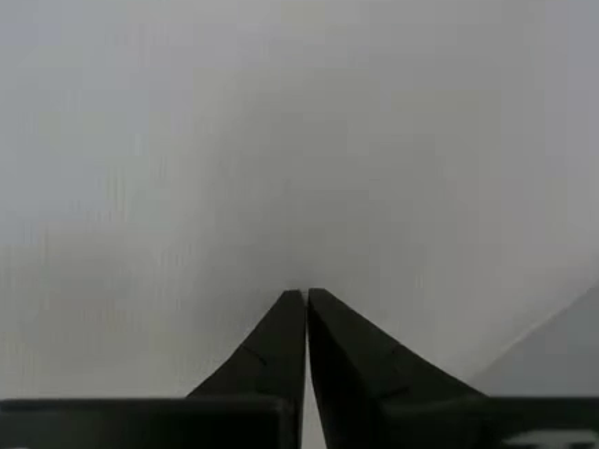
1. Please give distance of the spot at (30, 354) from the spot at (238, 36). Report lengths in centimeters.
9.1 centimeters
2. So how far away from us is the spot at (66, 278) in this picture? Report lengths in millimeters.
102 millimeters
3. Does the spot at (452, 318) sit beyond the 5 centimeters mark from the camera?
Yes
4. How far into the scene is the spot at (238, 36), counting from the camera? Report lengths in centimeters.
10.2 centimeters
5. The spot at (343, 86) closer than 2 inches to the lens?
No
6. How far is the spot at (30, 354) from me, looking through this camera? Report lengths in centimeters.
10.3 centimeters
